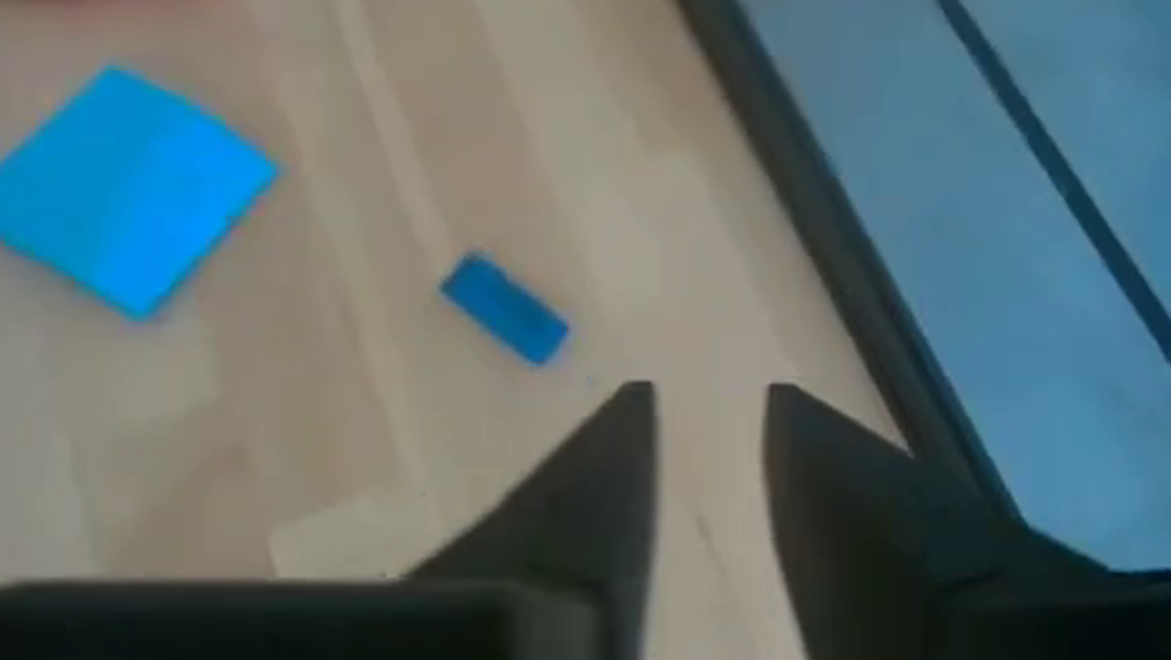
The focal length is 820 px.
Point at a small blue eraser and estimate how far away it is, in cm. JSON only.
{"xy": [495, 302], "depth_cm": 31.8}
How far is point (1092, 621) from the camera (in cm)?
4.3
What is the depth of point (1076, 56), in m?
1.950
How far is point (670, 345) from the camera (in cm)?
33.8
